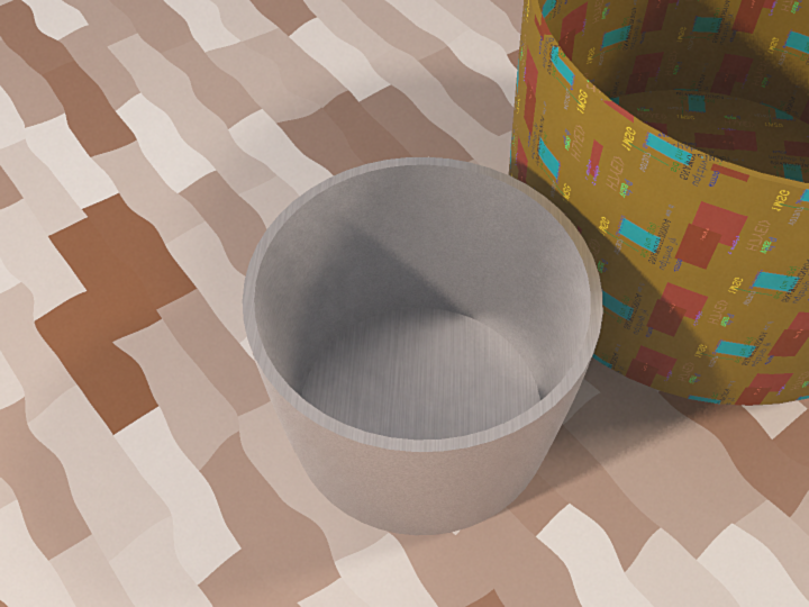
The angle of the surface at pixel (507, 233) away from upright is 3 deg.
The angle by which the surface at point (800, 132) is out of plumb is 90 deg.
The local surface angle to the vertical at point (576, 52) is 2 deg.
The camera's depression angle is 55 deg.
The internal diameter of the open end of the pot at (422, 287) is 5.5 inches.
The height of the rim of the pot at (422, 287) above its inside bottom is 4.1 inches.
